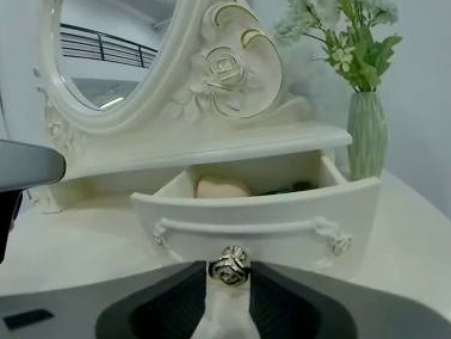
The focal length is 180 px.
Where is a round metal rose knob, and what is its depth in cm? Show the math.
Location: (229, 269)
Edges: (218, 280), (246, 255)
Apparent span = √((246 − 218)² + (280 − 255)²) = 38 px
Actual span ≈ 1.8 cm
Depth = focal length × actual span ÷ apparent span = 180 × 1.8 ÷ 38 = 8.5 cm
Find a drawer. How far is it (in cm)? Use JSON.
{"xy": [320, 228], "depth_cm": 7.8}
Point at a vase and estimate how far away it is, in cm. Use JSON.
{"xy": [368, 127], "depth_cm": 18.5}
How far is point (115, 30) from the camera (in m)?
3.505
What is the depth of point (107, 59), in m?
3.624
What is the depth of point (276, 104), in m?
0.252
